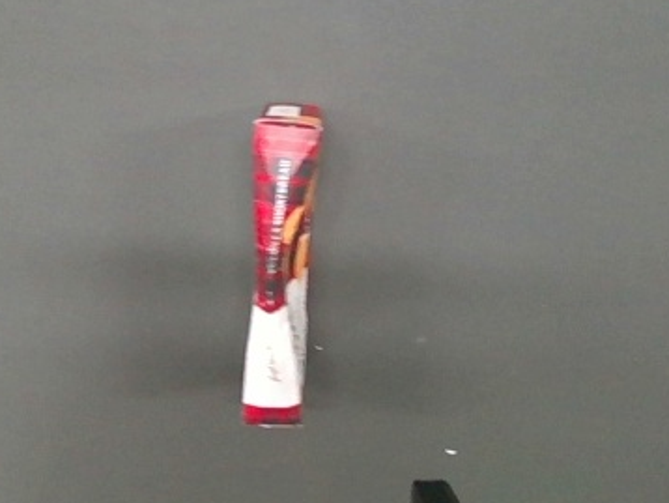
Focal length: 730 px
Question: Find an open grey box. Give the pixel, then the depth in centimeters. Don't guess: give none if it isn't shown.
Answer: none

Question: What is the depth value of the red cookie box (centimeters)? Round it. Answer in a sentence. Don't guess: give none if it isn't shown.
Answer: In camera coordinates, the red cookie box has a depth of 47 cm.

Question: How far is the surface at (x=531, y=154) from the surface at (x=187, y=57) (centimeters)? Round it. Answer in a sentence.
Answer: The direct distance between the surface at (x=531, y=154) and the surface at (x=187, y=57) works out to 27 cm.

